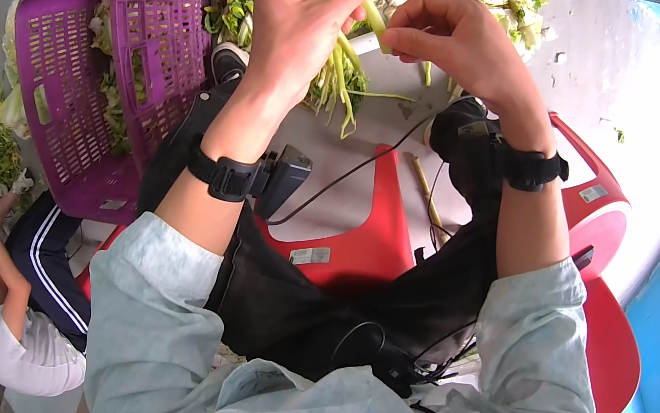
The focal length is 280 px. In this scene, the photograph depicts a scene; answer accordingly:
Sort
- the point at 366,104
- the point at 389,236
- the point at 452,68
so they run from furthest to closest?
the point at 366,104 → the point at 389,236 → the point at 452,68

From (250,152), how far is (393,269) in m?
0.369

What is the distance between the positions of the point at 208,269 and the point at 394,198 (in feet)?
1.567

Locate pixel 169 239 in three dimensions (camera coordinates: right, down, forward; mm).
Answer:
(-138, 29, 214)

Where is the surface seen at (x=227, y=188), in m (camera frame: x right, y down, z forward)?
(-0.082, -0.014, 0.217)

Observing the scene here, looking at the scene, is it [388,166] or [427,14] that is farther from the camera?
[388,166]

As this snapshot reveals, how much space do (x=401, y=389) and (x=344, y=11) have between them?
0.502 metres

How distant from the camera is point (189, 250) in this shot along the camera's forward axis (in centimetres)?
22.5

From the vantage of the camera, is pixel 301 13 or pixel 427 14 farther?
pixel 427 14

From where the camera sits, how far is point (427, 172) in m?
0.821

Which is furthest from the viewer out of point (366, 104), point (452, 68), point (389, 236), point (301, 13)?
point (366, 104)

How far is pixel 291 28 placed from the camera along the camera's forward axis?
0.161 meters

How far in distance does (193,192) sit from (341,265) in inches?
12.53

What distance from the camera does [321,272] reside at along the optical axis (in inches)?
18.49

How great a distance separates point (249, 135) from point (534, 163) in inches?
9.18

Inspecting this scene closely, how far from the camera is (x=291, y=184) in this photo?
0.835 ft

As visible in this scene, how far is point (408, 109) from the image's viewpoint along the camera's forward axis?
73.1 cm

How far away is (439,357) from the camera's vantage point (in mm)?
376

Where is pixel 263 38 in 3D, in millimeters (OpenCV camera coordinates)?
(-46, -116, 167)

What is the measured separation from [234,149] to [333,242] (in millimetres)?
339

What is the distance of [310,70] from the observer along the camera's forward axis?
184 millimetres

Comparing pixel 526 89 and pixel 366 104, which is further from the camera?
pixel 366 104

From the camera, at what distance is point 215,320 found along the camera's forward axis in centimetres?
26.9
